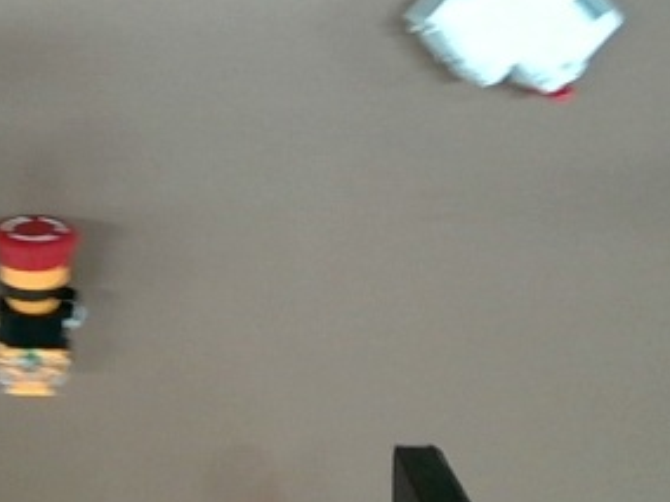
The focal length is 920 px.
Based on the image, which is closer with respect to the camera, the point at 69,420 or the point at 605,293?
the point at 69,420

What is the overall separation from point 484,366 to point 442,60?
158 mm

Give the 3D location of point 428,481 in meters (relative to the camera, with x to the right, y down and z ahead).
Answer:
(0.013, 0.033, 0.143)

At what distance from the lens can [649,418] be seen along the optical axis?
0.523m

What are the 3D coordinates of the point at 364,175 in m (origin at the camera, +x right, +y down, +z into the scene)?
(0.013, -0.037, 0.444)

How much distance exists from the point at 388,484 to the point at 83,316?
18.1 centimetres

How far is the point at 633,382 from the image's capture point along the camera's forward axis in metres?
0.514

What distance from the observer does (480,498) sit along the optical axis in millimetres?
513

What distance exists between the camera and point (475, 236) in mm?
468

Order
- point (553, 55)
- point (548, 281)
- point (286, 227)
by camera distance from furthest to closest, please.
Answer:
point (548, 281)
point (286, 227)
point (553, 55)

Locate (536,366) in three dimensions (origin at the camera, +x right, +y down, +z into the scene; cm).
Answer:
(10.0, 5.7, 49.7)

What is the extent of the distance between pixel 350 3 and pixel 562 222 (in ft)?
0.507

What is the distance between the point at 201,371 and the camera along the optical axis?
1.486ft

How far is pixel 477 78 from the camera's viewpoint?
41.2 centimetres

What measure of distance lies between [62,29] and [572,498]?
360 millimetres

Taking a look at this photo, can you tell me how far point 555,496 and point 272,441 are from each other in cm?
15.7

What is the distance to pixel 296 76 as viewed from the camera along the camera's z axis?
0.421 meters

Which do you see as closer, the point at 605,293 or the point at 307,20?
the point at 307,20

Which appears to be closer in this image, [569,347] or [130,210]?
[130,210]

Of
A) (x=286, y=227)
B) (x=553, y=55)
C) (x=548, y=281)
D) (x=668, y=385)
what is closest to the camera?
(x=553, y=55)

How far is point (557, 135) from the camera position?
18.20 inches

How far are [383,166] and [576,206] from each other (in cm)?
10.2

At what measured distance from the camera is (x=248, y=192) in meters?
0.432
